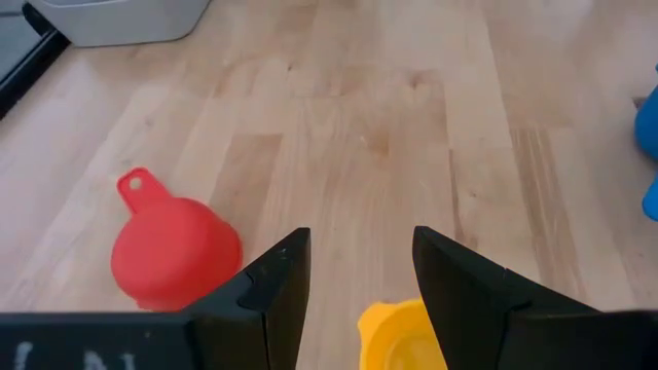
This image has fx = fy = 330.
<question>If the arm picks up objects in order from the left of the image to the right, which does it grab first, the orange measuring cup at x=177, y=252 or the yellow cup at x=401, y=347?</question>
<answer>The orange measuring cup</answer>
<question>If the orange measuring cup at x=177, y=252 were nudged slightly to the left from the camera's view, would the orange measuring cup at x=177, y=252 and the yellow cup at x=401, y=347 end up further apart or closer together?</question>
<answer>Further apart</answer>
